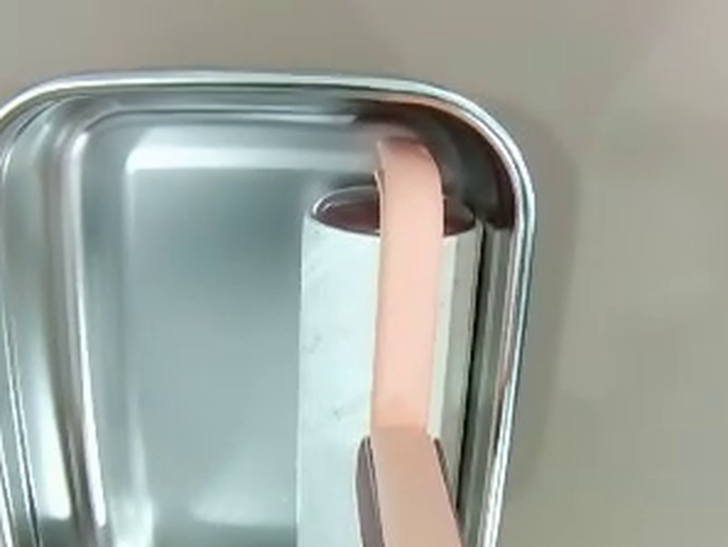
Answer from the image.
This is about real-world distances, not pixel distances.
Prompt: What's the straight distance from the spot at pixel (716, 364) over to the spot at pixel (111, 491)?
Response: Looks like 7.7 inches.

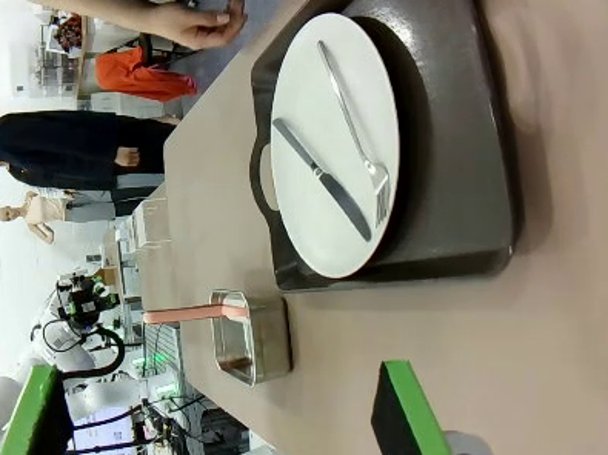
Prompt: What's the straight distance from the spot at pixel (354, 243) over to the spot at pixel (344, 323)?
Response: Looks like 4.4 inches.

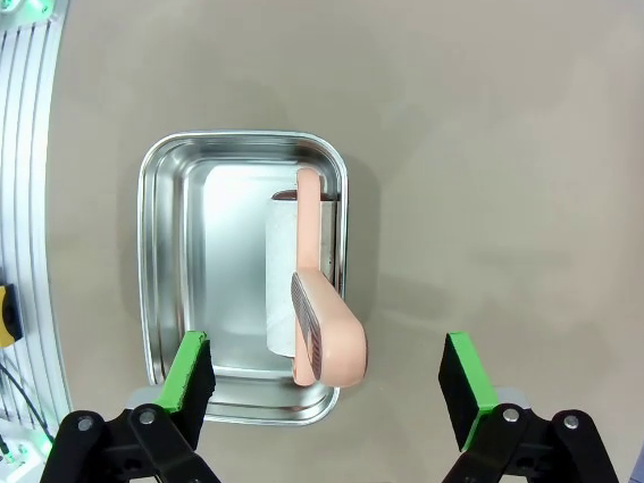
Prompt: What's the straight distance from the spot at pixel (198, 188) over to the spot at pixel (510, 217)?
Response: Looks like 9.1 inches.

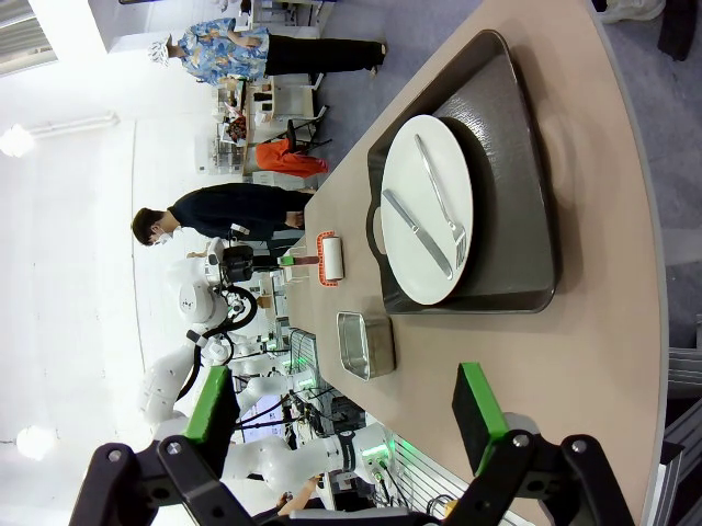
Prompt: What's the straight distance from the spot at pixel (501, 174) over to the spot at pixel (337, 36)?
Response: Looks like 150.9 inches.

